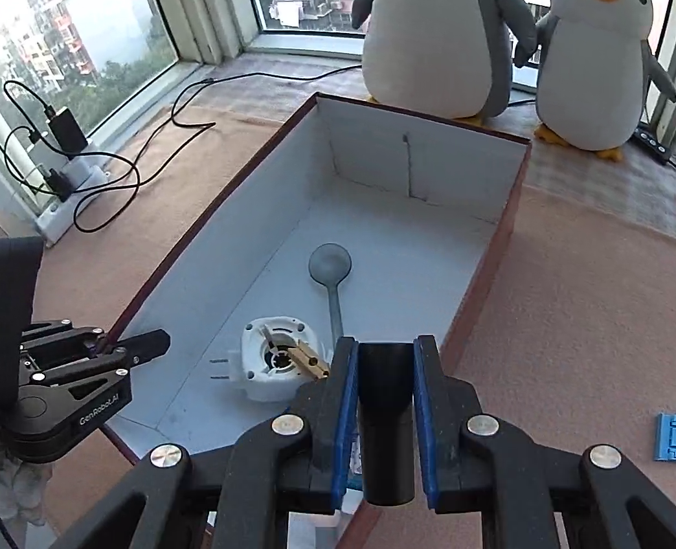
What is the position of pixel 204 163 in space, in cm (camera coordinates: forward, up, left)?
(46.4, 13.4, 16.9)

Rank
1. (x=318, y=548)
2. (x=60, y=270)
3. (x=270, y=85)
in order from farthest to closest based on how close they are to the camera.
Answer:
1. (x=270, y=85)
2. (x=60, y=270)
3. (x=318, y=548)

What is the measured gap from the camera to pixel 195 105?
0.557 metres

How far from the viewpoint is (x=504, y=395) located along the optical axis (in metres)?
0.257

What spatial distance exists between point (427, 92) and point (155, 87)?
0.474 m

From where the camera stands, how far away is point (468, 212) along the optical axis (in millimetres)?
343

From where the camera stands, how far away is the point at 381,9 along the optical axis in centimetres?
35.6

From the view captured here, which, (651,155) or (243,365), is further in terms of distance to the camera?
(651,155)

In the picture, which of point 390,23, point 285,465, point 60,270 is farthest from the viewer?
point 60,270

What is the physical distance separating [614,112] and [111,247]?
57.0 centimetres

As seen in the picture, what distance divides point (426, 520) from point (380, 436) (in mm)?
169

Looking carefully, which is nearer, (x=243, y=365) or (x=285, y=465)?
(x=285, y=465)

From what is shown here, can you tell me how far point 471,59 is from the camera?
34.6 centimetres

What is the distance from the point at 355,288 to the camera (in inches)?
12.95

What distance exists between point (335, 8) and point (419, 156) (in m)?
0.387

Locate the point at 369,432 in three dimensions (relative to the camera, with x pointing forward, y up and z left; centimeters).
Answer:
(11.0, -4.6, -0.8)

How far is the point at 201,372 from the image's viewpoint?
1.022 feet

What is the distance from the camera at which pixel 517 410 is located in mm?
249

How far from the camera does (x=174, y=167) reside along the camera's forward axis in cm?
47.4

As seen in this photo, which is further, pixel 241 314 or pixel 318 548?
pixel 241 314

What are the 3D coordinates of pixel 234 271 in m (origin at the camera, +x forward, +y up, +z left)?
(0.321, 0.002, 0.085)

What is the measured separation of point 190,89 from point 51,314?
0.423 metres

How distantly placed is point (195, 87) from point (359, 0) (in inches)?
13.12
